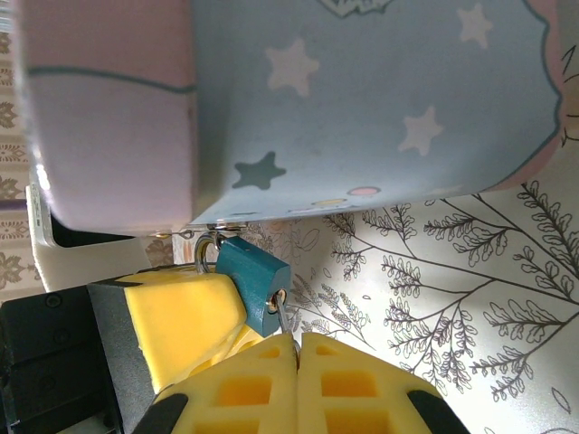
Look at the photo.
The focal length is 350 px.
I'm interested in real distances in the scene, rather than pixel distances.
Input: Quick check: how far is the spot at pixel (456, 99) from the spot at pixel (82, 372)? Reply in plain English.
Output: That's roughly 16 centimetres.
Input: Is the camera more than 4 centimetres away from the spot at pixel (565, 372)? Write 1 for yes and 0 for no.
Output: 1
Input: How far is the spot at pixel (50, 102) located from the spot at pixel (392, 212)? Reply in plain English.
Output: Estimated: 11 centimetres.
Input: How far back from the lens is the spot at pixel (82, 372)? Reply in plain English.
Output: It's roughly 14 centimetres from the lens.
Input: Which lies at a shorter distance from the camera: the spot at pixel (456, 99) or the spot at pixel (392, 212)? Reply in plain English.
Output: the spot at pixel (456, 99)
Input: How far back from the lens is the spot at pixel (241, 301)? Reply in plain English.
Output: 11 centimetres from the camera.
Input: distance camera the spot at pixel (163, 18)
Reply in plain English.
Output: About 4 centimetres.
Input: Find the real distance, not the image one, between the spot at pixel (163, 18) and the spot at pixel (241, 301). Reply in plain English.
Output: About 9 centimetres apart.
